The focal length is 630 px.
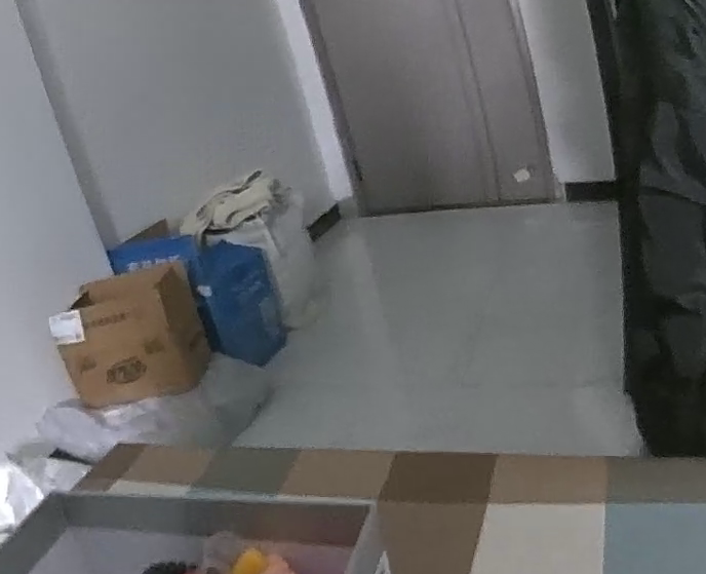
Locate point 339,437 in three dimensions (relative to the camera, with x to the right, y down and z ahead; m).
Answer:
(-0.025, 0.284, 1.175)

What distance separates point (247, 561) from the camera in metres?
0.249

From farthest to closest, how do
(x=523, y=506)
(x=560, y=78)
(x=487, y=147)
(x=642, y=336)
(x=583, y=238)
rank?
(x=487, y=147) → (x=560, y=78) → (x=583, y=238) → (x=642, y=336) → (x=523, y=506)

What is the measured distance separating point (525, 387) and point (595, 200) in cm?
142.8

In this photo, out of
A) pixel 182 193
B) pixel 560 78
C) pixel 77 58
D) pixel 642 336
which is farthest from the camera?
pixel 560 78

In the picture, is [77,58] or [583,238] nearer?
[77,58]

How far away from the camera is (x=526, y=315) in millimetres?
1512

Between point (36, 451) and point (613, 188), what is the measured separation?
7.043ft

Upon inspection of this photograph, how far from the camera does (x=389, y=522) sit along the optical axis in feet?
1.035

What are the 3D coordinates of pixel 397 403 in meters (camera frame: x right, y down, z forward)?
(0.091, 0.229, 1.253)

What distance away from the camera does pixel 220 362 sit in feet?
4.335

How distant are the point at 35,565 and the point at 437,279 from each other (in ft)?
5.409

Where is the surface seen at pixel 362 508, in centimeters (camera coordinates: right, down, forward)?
(0.5, 8.6, 23.7)

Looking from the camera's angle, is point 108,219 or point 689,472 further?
point 108,219

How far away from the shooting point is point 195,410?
3.810ft

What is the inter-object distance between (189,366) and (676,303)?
97.1 cm

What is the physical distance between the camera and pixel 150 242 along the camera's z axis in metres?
1.390

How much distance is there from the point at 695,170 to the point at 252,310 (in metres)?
1.203

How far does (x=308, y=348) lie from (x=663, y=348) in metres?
1.177

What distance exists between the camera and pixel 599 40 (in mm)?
867

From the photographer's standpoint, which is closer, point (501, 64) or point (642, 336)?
point (642, 336)

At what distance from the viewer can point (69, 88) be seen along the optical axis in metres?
1.369

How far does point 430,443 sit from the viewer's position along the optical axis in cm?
110.2
